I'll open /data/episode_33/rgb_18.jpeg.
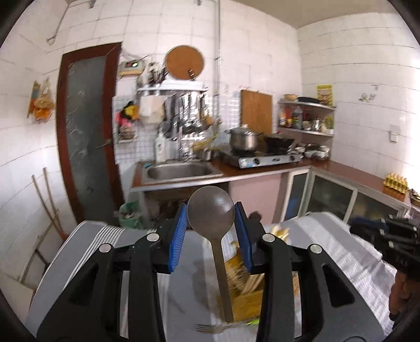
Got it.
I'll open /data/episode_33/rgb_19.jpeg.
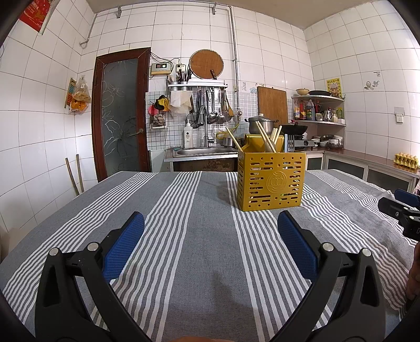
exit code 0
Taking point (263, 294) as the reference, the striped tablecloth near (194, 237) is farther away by 0.12 meters.
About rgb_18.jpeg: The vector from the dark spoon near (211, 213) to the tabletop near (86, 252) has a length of 0.47 meters.
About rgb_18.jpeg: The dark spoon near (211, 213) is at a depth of 0.11 meters.
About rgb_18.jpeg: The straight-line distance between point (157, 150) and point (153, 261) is 1.33 meters.
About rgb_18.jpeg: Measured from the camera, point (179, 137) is 1.32 meters away.
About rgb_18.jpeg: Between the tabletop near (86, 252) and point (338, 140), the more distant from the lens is point (338, 140).
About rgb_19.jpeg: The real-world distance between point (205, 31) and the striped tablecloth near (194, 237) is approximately 2.04 meters.
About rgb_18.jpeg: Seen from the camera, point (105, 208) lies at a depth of 1.35 meters.
